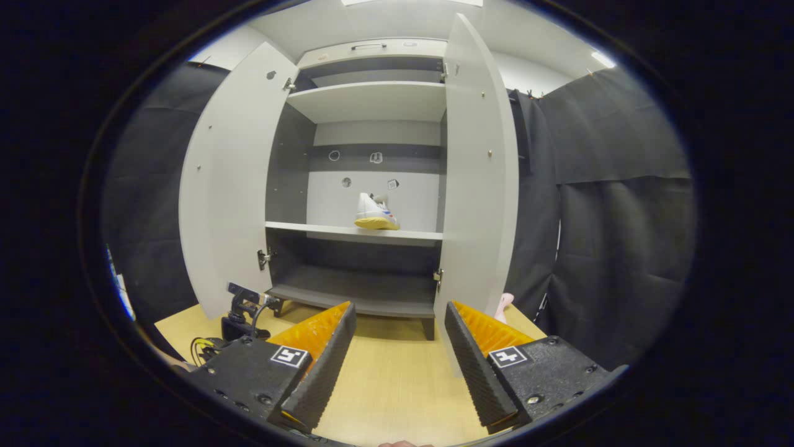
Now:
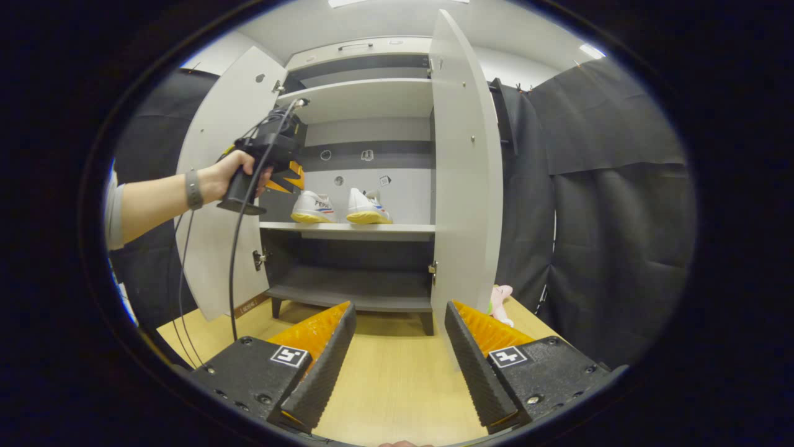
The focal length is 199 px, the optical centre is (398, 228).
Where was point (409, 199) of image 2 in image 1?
[417, 204]
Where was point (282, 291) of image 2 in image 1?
[285, 291]
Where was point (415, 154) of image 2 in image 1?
[424, 159]
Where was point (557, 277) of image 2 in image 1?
[557, 286]
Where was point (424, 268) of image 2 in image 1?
[429, 274]
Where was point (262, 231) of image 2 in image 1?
[267, 230]
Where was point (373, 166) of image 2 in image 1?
[382, 169]
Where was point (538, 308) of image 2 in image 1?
[537, 315]
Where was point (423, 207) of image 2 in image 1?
[431, 213]
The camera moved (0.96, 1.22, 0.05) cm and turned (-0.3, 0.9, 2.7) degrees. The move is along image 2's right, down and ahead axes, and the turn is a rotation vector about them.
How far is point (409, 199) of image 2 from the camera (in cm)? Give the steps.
Match in image 1: (417, 204)
Lens distortion: small
Corrected for the turn = (417, 204) rotated by (0.3, -0.9, -2.7) degrees = (413, 202)
Disparity in x = 413 - 409 = 4 px, too small to triangulate
Depth by eye ≈ 69.9 cm
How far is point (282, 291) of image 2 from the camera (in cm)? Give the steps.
Match in image 1: (285, 291)
Lens distortion: too large to triangulate
Depth by eye ≈ 44.0 cm
